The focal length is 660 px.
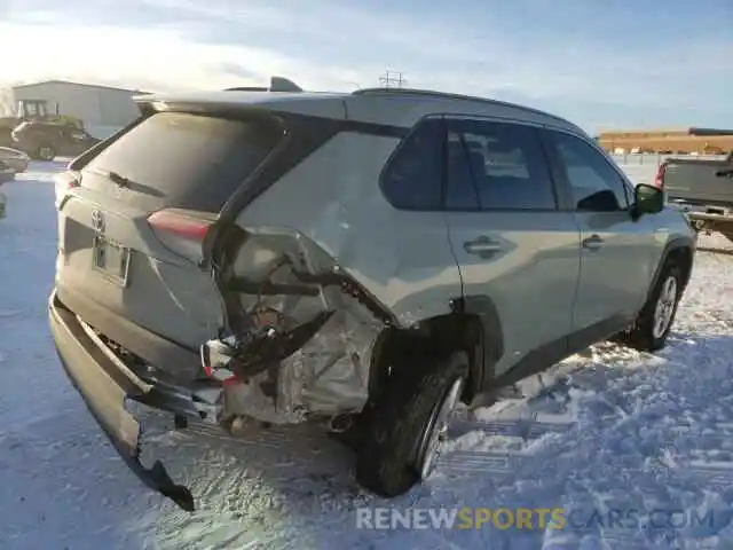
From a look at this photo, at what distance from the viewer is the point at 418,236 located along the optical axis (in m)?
3.00

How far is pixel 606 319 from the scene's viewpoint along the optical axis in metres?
4.69

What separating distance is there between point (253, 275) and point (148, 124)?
123 centimetres

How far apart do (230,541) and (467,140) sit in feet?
7.30

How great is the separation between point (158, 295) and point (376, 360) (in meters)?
1.02

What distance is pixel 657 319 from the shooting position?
559cm

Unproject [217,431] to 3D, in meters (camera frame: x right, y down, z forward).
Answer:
(-0.85, 0.89, 3.74)

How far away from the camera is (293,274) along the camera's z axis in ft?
8.68

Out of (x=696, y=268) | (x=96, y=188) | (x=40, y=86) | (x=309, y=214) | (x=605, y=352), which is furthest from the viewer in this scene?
(x=40, y=86)

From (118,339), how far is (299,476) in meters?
1.16

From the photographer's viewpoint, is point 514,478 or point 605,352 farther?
point 605,352

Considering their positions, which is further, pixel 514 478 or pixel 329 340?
pixel 514 478

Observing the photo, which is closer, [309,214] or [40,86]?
[309,214]

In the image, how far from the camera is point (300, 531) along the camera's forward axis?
2961mm

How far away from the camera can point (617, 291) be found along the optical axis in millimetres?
4691

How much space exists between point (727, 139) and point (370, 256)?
32580 mm

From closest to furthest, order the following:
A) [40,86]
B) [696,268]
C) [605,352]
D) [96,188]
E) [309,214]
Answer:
[309,214] → [96,188] → [605,352] → [696,268] → [40,86]

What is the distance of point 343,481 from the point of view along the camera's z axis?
3.38 m

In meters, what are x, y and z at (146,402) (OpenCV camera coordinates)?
(-0.88, 0.51, 2.63)

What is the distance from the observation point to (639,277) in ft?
16.3

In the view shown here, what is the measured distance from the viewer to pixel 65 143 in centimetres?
2603

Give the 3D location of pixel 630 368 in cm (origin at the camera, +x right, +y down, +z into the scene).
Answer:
(210, 74, 524)

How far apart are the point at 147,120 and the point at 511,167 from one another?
1965 mm
